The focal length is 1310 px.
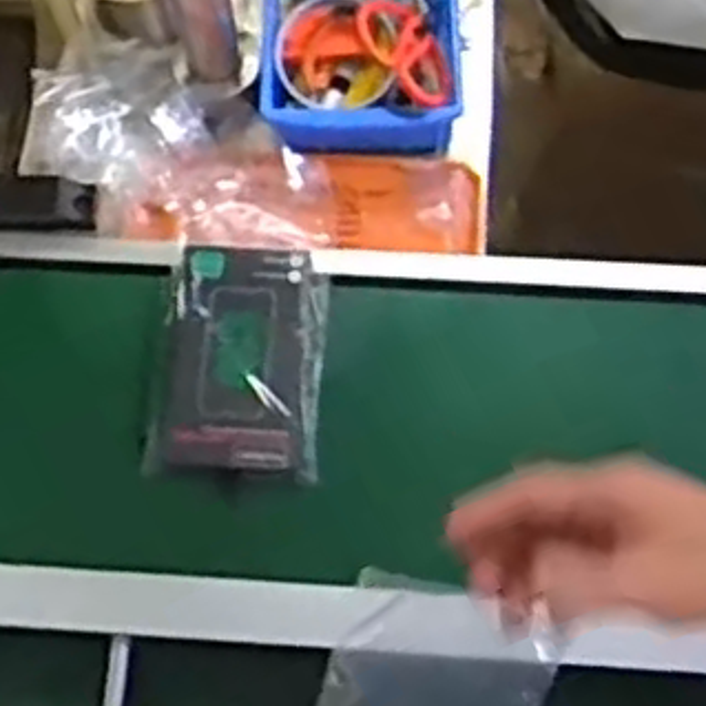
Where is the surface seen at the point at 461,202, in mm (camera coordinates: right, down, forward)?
(71, -98, 857)

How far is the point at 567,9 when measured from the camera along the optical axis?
1100 mm

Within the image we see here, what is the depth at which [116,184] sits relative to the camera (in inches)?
33.96

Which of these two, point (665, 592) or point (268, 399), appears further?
point (268, 399)

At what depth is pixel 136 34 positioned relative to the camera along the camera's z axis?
2.981ft

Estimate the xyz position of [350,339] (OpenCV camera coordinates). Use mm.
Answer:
(-1, -8, 785)

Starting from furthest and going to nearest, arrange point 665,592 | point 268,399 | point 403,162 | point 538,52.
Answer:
1. point 538,52
2. point 403,162
3. point 268,399
4. point 665,592

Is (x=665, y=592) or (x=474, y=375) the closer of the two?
(x=665, y=592)

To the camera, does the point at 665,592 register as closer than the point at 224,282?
Yes

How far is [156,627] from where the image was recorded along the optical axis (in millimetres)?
679

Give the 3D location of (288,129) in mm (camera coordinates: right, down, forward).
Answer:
(-42, -146, 850)

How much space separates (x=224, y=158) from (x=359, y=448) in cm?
22.3

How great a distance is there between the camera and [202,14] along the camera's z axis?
799 mm

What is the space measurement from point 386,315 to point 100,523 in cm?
23.7

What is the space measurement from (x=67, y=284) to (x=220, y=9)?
196 mm

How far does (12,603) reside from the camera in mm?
685

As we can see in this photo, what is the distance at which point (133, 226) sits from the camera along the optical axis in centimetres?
86.6

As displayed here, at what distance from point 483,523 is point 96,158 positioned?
0.44 meters

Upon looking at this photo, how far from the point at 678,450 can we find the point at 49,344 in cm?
38.6

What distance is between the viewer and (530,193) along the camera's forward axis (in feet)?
4.21

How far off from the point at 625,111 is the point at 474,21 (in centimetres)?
27.2

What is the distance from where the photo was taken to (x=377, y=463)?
2.647ft

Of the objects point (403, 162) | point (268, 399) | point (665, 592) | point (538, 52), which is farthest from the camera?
point (538, 52)
